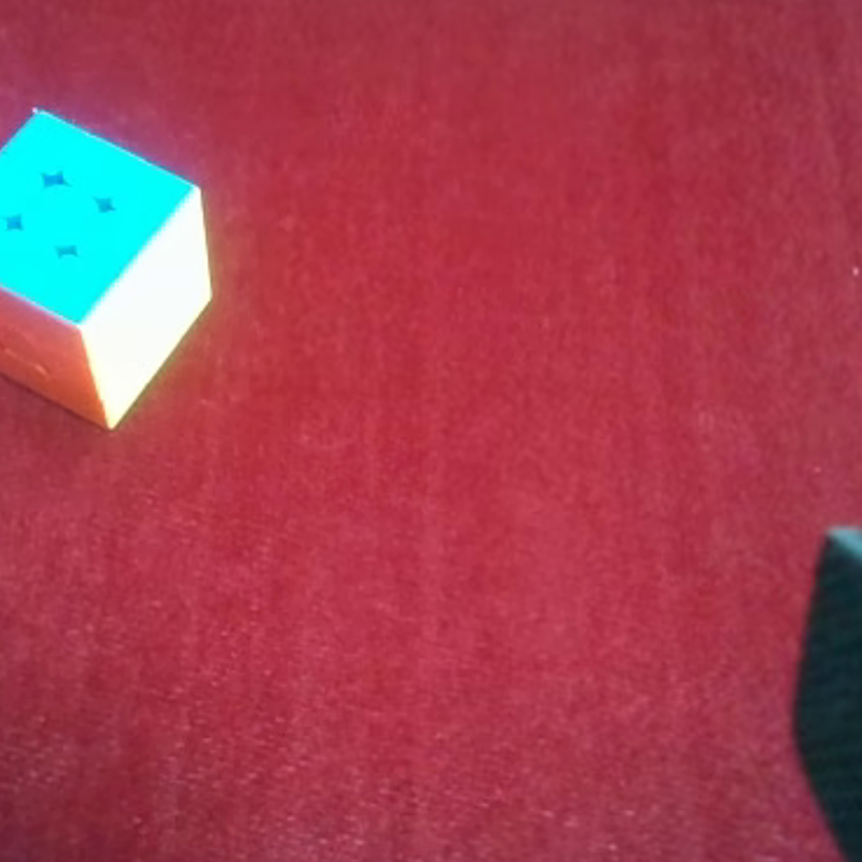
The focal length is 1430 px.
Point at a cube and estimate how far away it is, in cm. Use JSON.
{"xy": [66, 260], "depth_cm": 38.0}
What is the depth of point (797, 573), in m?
0.391
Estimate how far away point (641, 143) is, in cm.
47.5
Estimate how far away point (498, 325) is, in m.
0.435
